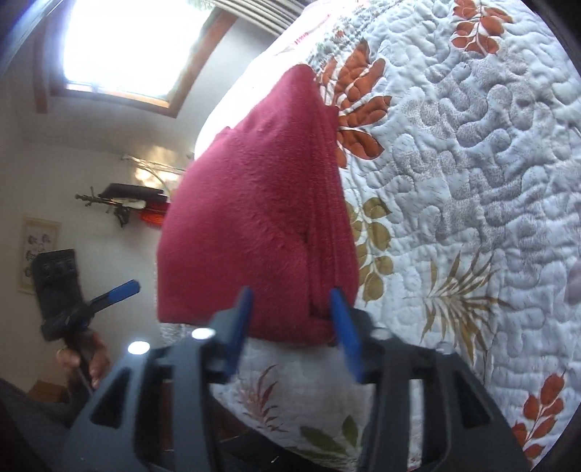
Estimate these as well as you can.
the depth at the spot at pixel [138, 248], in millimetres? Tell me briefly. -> The spot at pixel [138, 248] appears at a camera distance of 2107 mm.
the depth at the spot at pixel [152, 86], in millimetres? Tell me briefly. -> The spot at pixel [152, 86] appears at a camera distance of 1495 mm.
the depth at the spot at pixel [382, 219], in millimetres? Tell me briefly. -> The spot at pixel [382, 219] appears at a camera distance of 196 mm.
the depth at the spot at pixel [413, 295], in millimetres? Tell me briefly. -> The spot at pixel [413, 295] appears at a camera distance of 179 mm.
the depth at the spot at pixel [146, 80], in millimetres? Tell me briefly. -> The spot at pixel [146, 80] appears at a camera distance of 1399 mm.
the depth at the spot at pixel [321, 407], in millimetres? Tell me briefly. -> The spot at pixel [321, 407] appears at a camera distance of 178 mm.
